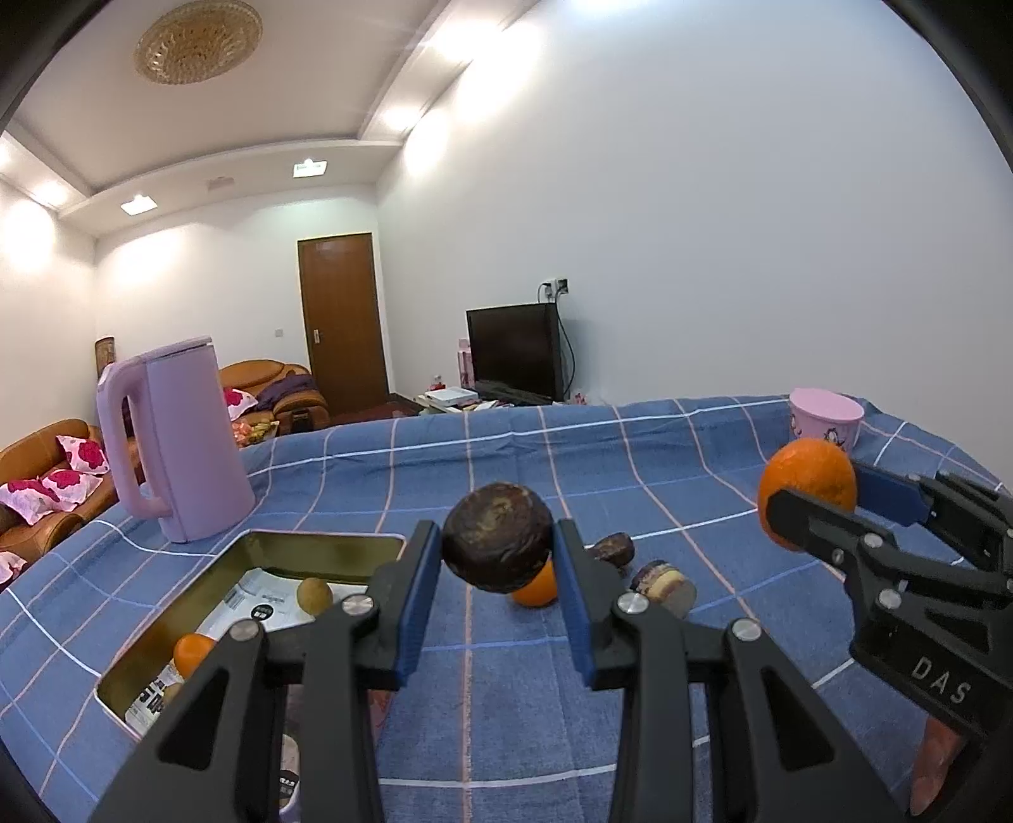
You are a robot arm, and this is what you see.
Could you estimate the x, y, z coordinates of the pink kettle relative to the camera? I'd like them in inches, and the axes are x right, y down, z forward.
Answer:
[-12.7, 1.7, 12.8]
